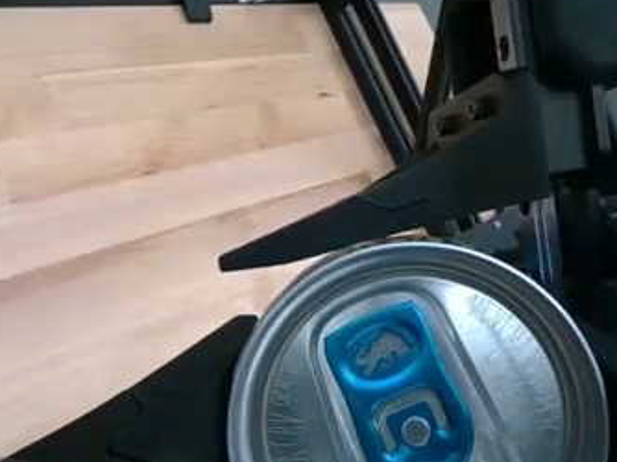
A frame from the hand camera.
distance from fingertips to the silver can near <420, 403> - 29 millimeters.
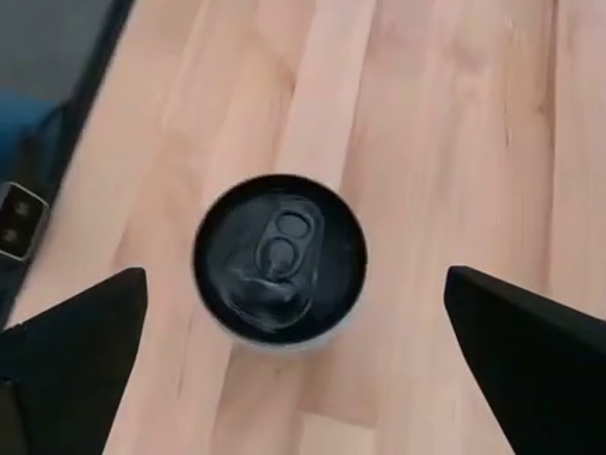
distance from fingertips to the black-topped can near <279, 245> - 36 millimeters.
